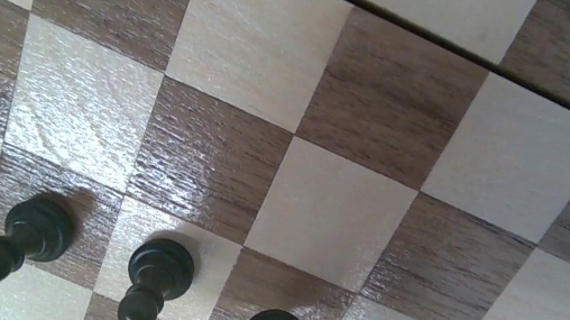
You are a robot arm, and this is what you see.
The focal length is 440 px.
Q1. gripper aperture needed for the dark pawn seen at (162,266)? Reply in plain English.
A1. About 1.3 centimetres.

